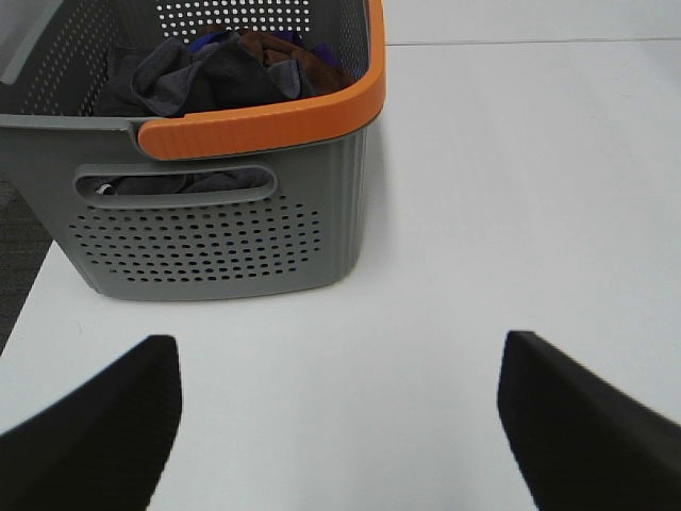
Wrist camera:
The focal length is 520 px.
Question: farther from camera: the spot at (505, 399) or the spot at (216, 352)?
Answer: The spot at (216, 352).

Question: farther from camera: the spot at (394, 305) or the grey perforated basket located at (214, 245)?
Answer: The spot at (394, 305).

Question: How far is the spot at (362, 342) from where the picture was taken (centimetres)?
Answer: 40.9 cm.

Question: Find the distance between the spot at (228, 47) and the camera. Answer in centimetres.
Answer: 38.8 cm.

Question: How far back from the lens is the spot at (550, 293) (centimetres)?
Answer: 43.6 cm.

